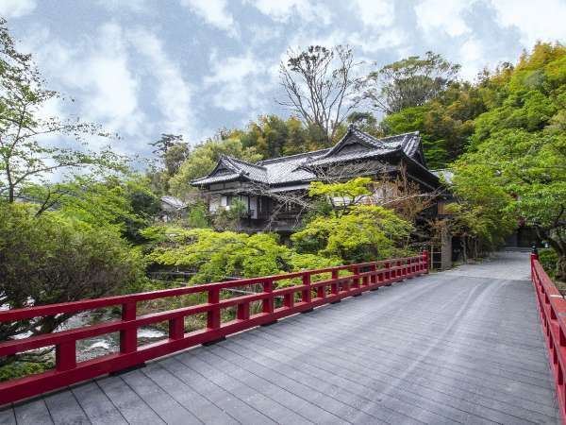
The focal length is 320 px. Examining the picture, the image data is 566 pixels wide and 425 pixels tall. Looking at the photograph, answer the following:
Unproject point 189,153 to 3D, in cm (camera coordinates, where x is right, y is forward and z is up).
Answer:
(-1141, 3841, 717)

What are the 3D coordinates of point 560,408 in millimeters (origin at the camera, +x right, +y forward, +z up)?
(2444, 2779, -1722)

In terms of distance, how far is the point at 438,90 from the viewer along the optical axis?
34.2m

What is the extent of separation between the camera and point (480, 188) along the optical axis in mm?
16734

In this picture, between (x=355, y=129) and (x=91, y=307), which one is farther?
(x=355, y=129)

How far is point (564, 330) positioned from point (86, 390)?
4.39 meters

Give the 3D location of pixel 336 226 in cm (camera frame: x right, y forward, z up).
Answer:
(150, 891, -39)

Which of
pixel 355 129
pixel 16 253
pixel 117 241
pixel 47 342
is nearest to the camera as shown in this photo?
pixel 47 342

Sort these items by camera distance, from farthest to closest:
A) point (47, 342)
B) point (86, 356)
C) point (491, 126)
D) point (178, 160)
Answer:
1. point (178, 160)
2. point (491, 126)
3. point (86, 356)
4. point (47, 342)

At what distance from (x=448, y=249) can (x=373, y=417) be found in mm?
17551

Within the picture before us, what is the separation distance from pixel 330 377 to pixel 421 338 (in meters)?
2.08

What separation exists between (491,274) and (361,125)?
2539 cm

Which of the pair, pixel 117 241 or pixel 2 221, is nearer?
pixel 2 221

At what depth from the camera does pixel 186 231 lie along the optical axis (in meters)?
9.06

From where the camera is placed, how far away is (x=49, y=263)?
552 centimetres

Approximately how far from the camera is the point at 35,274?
520 cm

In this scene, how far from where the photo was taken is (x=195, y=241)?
1060 cm

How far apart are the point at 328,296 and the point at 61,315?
5.46m

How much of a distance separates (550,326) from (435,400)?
5.91 feet

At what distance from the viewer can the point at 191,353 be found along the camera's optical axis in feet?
13.1

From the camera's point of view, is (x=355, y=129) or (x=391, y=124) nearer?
(x=355, y=129)

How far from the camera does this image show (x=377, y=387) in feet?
10.5

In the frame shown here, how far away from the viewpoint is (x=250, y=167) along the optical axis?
2400 centimetres
